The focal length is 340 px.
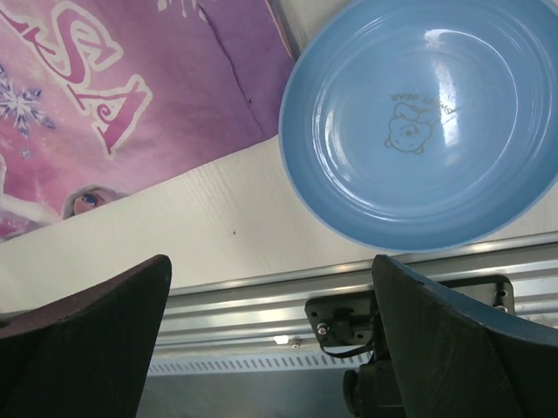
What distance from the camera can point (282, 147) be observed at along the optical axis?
0.260m

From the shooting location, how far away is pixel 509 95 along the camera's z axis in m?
0.231

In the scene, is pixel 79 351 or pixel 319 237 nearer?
pixel 79 351

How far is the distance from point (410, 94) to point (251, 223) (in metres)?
0.180

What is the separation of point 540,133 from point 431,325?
0.707 ft

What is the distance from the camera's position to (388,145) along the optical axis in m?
0.267

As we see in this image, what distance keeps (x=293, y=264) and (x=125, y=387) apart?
25.7cm

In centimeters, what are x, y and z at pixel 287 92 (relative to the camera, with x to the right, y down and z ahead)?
(0.6, -8.3, 23.9)

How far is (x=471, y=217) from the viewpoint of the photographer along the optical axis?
10.73 inches

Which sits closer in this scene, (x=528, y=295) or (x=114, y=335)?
(x=114, y=335)

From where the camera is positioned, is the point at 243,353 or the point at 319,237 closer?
the point at 319,237

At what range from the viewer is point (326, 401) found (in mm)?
466

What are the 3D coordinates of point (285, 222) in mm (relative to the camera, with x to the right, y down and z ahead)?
(6, 10, 328)

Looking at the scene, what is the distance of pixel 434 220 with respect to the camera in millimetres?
285

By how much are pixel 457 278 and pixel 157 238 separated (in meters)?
0.309

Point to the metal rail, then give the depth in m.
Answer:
[305,297], 0.373 m

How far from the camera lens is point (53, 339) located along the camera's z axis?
0.070 metres

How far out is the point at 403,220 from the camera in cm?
29.1
